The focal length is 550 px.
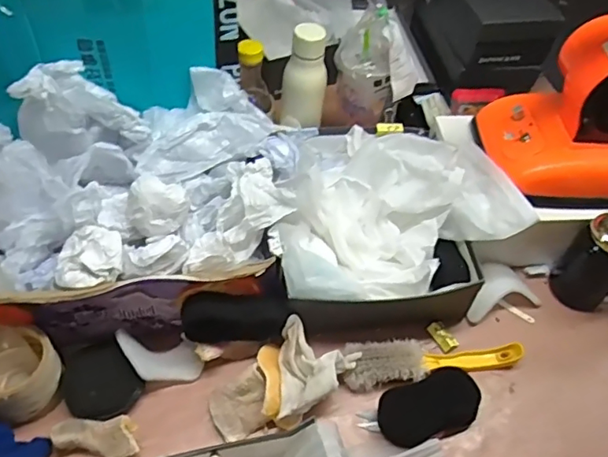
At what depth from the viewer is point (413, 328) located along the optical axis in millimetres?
767

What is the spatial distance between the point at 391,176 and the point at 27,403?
1.693ft

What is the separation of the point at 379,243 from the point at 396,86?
0.265m

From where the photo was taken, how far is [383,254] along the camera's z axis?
0.725 m

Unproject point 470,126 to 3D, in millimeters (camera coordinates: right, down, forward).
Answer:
(256, -157, 848)

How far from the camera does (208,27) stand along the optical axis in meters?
0.699

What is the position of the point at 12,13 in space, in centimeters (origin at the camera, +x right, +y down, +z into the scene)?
(-34.6, -25.6, 65.6)

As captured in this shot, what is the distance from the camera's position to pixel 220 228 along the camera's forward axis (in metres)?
0.672

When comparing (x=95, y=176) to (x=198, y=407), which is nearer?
(x=198, y=407)

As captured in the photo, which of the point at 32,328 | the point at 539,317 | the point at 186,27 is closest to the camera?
the point at 32,328

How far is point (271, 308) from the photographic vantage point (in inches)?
27.37

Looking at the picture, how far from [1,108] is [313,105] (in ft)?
1.447

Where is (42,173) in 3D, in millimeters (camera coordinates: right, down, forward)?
(-326, -68, 686)

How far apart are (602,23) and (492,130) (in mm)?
190

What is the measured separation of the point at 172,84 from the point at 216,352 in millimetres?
360

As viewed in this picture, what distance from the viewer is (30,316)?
2.023ft

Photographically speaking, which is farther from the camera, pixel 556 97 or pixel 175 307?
pixel 556 97

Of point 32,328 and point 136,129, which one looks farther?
point 136,129

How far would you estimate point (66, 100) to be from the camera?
0.667 meters

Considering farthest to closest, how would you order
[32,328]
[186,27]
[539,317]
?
1. [539,317]
2. [186,27]
3. [32,328]

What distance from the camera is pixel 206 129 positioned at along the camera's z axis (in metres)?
0.714

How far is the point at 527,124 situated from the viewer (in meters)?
0.766

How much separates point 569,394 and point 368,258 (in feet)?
1.015
